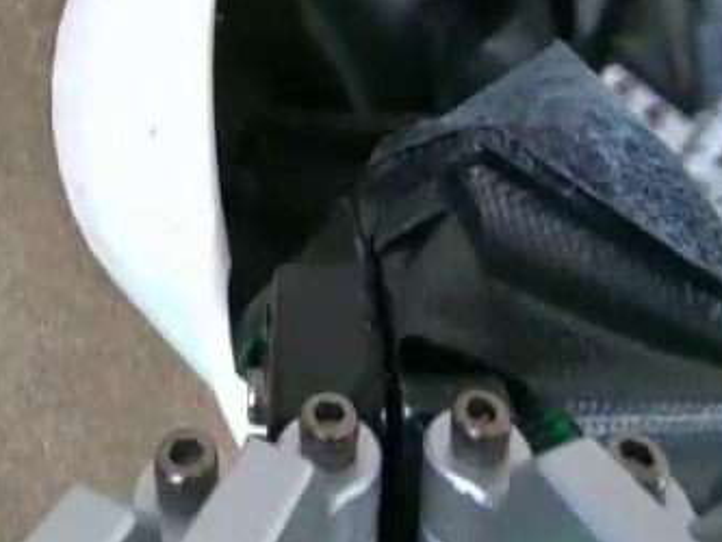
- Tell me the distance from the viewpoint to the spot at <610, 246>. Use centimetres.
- 12.5 cm
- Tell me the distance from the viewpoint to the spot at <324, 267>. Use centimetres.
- 12.1 cm
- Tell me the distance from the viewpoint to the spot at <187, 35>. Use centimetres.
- 16.2 cm
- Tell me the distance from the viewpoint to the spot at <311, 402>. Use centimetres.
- 9.4 cm
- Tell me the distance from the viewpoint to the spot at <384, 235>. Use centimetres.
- 12.8 cm
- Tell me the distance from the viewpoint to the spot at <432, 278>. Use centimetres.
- 12.3 cm
